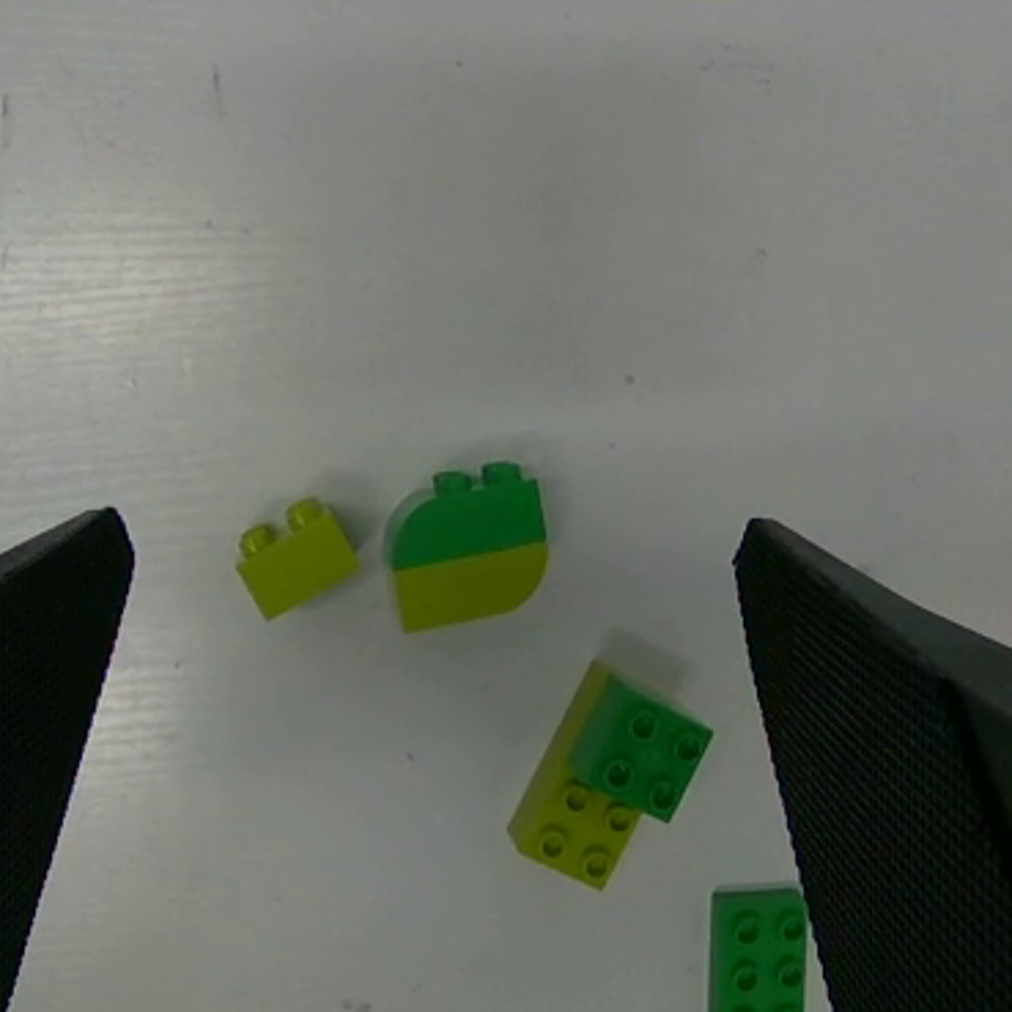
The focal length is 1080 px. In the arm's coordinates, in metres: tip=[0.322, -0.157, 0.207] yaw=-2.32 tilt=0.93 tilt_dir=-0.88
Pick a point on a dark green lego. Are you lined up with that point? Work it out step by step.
Dark green lego: pixel (643, 747)
Going straight down, the gripper lands at: (347, 480)
Error right in the picture ~ 0.088 m
Error up in the picture ~ -0.078 m
Picture right, in the arm's axes = (cos(yaw), sin(yaw)) = (cos(-2.32), sin(-2.32)) = (-0.681, -0.732)
Picture up, in the arm's axes = (-sin(yaw), cos(yaw)) = (0.732, -0.681)
Move = error right * picture right + error up * picture up = 0.088 * (-0.681, -0.732) + (-0.078) * (0.732, -0.681) = (-0.117, -0.011) m
New position = tip + move = (0.322, -0.157) + (-0.117, -0.011) = (0.205, -0.168) m
Length of the move = sqrt((-0.117)**2 + (-0.011)**2) = 0.118 m
Lined up (within 0.02 m)? 0.118 >= 0.02, so no
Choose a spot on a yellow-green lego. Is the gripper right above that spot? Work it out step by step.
Yellow-green lego: pixel (289, 569)
Going straight down, the gripper lands at: (347, 480)
Error right in the picture ~ -0.018 m
Error up in the picture ~ -0.025 m
Picture right, in the arm's axes = (cos(yaw), sin(yaw)) = (cos(-2.32), sin(-2.32)) = (-0.681, -0.732)
Picture up, in the arm's axes = (-sin(yaw), cos(yaw)) = (0.732, -0.681)
Move = error right * picture right + error up * picture up = -0.018 * (-0.681, -0.732) + (-0.025) * (0.732, -0.681) = (-0.006, 0.030) m
New position = tip + move = (0.322, -0.157) + (-0.006, 0.030) = (0.316, -0.127) m
Length of the move = sqrt((-0.006)**2 + 0.030**2) = 0.031 m
Lined up (within 0.02 m)? 0.031 >= 0.02, so no
